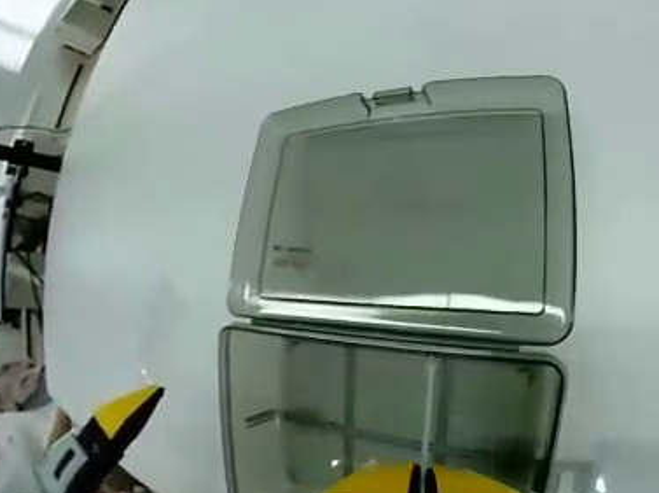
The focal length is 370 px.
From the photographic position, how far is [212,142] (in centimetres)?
28.8

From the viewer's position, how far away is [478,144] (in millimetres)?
150

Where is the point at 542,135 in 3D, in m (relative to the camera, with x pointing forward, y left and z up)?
(0.133, -0.086, 0.050)

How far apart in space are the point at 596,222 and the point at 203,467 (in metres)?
0.32

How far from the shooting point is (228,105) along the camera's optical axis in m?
0.29

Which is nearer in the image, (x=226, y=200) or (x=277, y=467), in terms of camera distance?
(x=277, y=467)

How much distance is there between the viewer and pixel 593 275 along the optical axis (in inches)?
5.30

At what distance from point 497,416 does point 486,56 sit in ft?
0.64

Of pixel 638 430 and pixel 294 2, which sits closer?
pixel 638 430

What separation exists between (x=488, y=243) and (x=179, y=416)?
0.27m

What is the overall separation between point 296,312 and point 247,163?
0.428 feet

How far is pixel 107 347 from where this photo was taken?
13.99 inches

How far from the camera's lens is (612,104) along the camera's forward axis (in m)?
0.14

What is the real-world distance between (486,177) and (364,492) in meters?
0.13

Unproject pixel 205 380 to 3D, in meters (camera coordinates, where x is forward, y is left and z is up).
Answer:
(0.254, 0.097, -0.094)

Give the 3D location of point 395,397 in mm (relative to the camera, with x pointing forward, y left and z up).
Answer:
(174, -32, -76)

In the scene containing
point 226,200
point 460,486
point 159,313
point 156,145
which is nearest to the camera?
point 460,486

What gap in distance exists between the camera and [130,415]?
177 millimetres

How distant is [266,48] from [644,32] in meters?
0.27

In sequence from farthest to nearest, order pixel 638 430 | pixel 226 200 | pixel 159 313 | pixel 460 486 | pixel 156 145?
pixel 156 145
pixel 159 313
pixel 226 200
pixel 638 430
pixel 460 486

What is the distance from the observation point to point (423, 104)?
0.16 meters

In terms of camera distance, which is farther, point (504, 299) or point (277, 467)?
point (277, 467)

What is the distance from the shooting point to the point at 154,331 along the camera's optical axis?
0.978 feet
